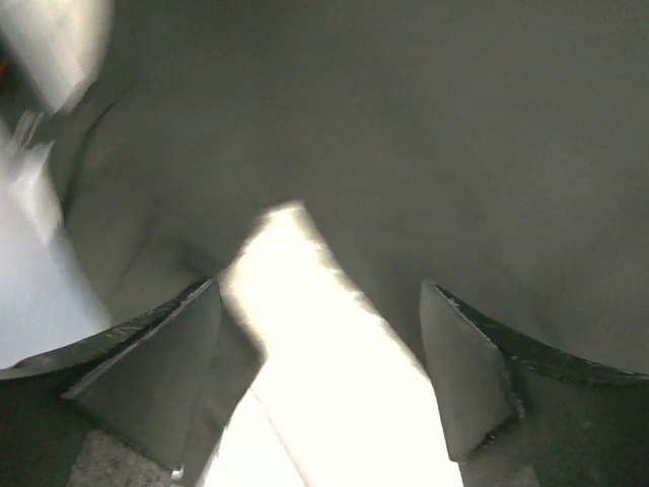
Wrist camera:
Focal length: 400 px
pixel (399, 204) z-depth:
0.264 m.
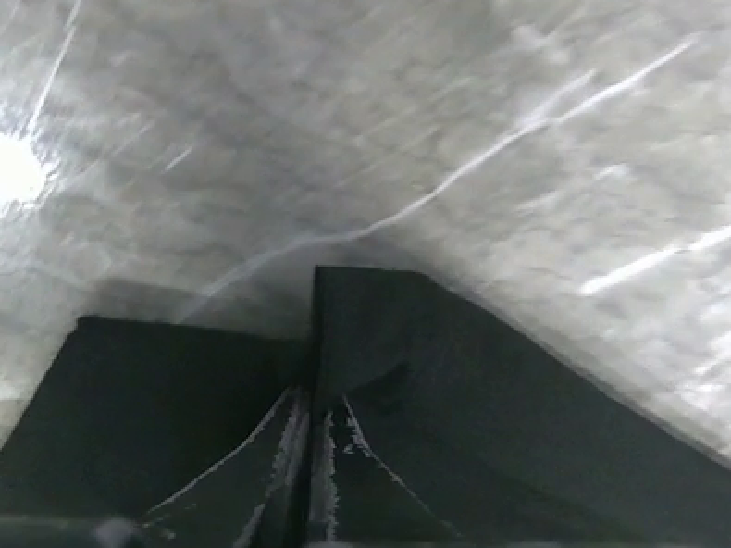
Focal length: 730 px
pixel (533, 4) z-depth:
0.141 m.
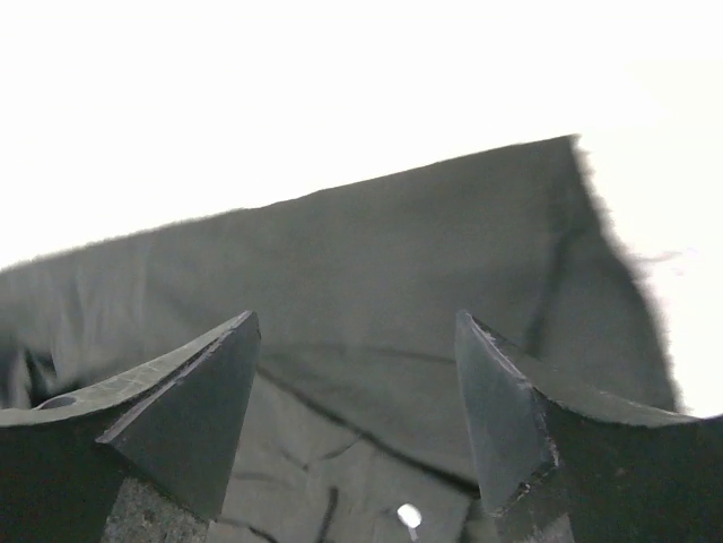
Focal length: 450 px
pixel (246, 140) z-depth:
0.255 m.
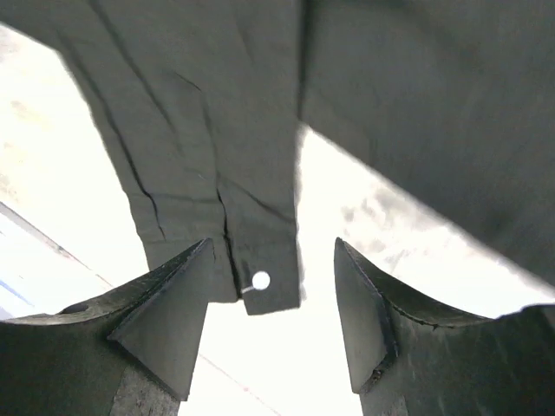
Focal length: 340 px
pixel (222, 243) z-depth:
0.240 m.
